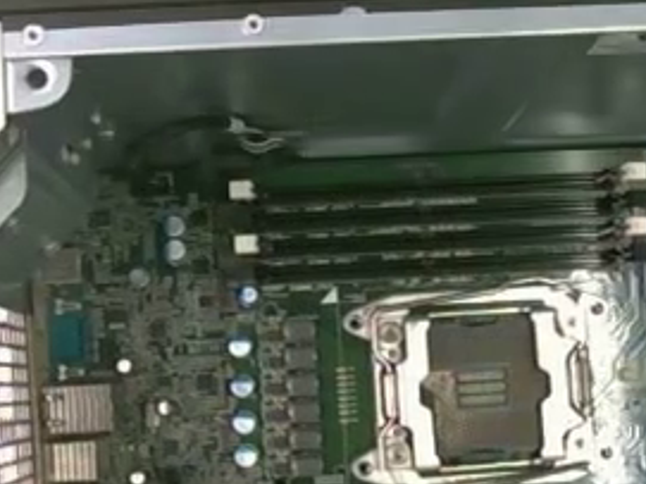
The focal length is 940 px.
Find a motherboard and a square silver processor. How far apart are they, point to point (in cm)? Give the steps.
Motherboard: pixel (387, 418), depth ≈ 35.9 cm
Square silver processor: pixel (482, 373), depth ≈ 36.1 cm
Offset in the image plane ≈ 4.1 cm
Depth offset = 36.1 − 35.9 = 0.2 cm
Distance = √(offset in the image plane² + depth offset²) = √(4.1² + 0.2²) = 4.1 cm
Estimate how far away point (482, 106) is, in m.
0.298
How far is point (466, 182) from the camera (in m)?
0.362
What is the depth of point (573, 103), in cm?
30.3
